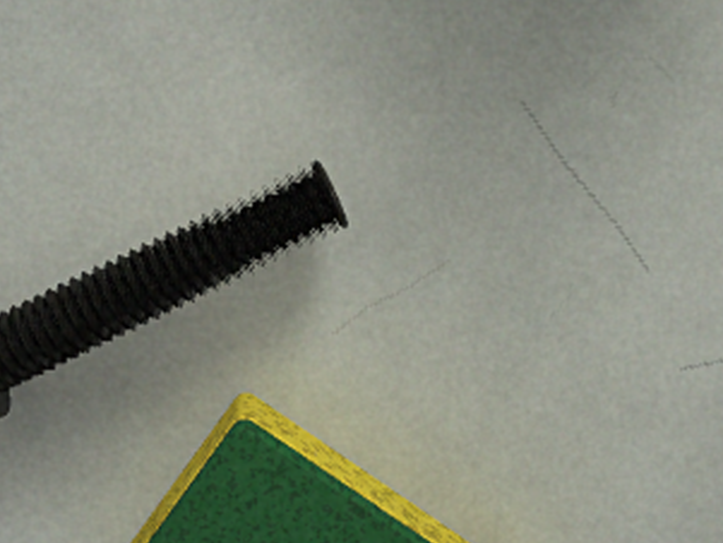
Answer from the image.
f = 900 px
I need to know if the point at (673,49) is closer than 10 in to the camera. Yep.
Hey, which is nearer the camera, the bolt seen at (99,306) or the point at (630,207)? bolt seen at (99,306)
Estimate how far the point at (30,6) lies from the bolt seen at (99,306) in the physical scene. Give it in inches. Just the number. 2.6
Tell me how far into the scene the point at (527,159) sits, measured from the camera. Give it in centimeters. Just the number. 20.5
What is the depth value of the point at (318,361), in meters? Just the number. 0.205
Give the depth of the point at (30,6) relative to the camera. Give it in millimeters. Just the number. 190
